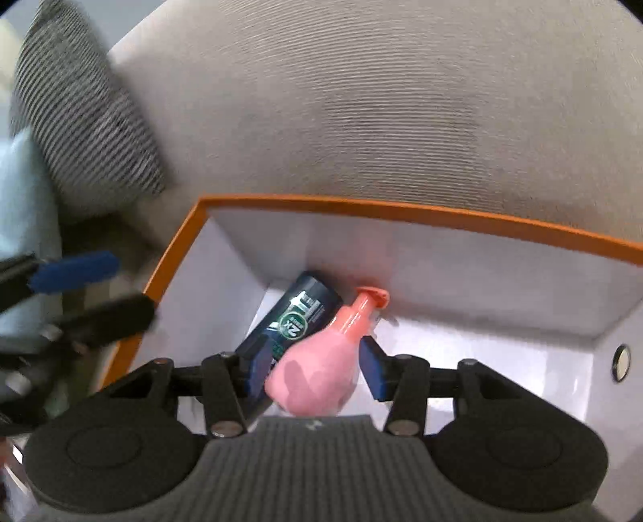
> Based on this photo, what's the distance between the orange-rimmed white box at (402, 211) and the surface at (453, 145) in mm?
70
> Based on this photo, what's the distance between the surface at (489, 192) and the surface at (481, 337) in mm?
106
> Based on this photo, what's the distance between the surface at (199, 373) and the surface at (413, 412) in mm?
64
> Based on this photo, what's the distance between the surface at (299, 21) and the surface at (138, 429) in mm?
210
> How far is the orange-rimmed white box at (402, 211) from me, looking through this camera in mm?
150
